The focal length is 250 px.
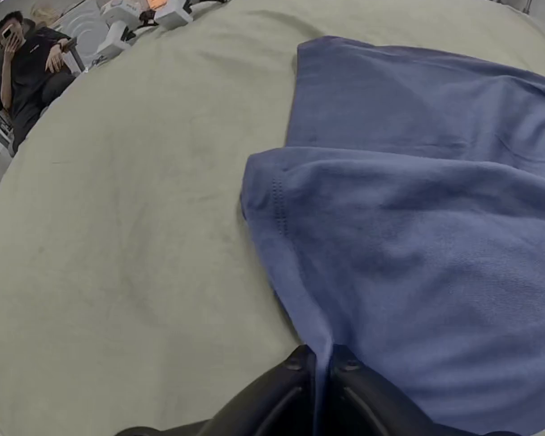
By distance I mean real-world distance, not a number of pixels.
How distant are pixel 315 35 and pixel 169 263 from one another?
30.0 centimetres

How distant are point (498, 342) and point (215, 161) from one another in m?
0.200

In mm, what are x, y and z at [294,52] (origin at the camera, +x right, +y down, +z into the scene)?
(16, -181, 243)

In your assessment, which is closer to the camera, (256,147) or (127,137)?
(256,147)

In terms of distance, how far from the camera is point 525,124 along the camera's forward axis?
0.126 m

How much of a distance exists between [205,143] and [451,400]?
0.222 m

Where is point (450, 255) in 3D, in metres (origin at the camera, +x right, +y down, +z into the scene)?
(0.081, 0.016, 0.096)

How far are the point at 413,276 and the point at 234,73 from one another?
25.1cm

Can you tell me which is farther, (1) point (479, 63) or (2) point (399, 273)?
(1) point (479, 63)

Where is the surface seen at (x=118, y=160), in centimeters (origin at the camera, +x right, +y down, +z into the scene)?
(-15.0, -5.6, 21.8)

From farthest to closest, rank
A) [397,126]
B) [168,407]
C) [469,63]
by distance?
[469,63] > [397,126] > [168,407]

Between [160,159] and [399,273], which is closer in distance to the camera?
[399,273]

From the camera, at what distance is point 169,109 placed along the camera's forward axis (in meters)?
0.236

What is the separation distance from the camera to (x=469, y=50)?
20.6cm

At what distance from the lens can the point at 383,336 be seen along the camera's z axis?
97mm

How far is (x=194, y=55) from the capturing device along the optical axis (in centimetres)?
31.0

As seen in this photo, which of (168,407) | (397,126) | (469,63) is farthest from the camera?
(469,63)

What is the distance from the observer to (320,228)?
0.419 ft

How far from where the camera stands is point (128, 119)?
0.842 feet

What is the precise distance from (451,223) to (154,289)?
0.551ft

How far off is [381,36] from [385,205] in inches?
10.21

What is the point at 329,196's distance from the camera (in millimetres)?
130

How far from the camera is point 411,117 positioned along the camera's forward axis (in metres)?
0.150
